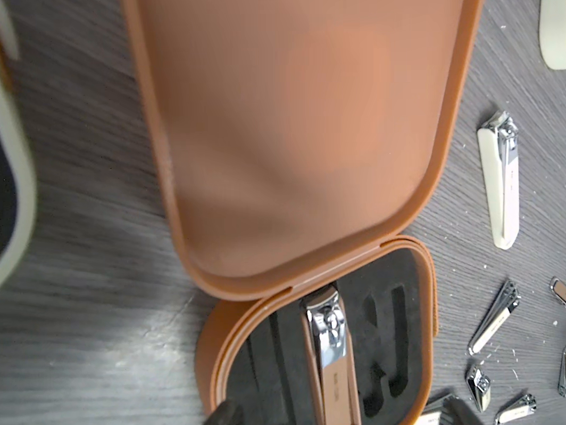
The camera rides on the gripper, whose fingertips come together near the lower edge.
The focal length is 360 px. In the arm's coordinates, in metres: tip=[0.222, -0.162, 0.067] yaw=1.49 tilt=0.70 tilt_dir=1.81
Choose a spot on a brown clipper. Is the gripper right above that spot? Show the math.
Brown clipper: pixel (327, 349)
Going straight down, the gripper lands at: (266, 354)
Error right in the image: about 0.023 m
Error up in the image: about -0.006 m
Image right, in the arm's axes = (cos(yaw), sin(yaw)) = (cos(1.49), sin(1.49)) = (0.081, 0.997)
Image up, in the arm's axes = (-sin(yaw), cos(yaw)) = (-0.997, 0.081)
Move = error right * image right + error up * image up = 0.023 * (0.081, 0.997) + (-0.006) * (-0.997, 0.081) = (0.008, 0.022) m
New position = tip + move = (0.222, -0.162) + (0.008, 0.022) = (0.230, -0.140) m
Length of the move = sqrt(0.008^2 + 0.022^2) = 0.023 m
Lined up (within 0.02 m)? 0.023 >= 0.02, so no
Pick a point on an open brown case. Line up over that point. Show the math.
Open brown case: pixel (302, 105)
Going straight down, the gripper lands at: (266, 354)
Error right in the image: about 0.007 m
Error up in the image: about 0.076 m
Image right, in the arm's axes = (cos(yaw), sin(yaw)) = (cos(1.49), sin(1.49)) = (0.081, 0.997)
Image up, in the arm's axes = (-sin(yaw), cos(yaw)) = (-0.997, 0.081)
Move = error right * image right + error up * image up = 0.007 * (0.081, 0.997) + 0.076 * (-0.997, 0.081) = (-0.075, 0.013) m
New position = tip + move = (0.222, -0.162) + (-0.075, 0.013) = (0.147, -0.149) m
Length of the move = sqrt((-0.075)^2 + 0.013^2) = 0.076 m
Lined up before moving (within 0.02 m)? 0.076 >= 0.02, so no
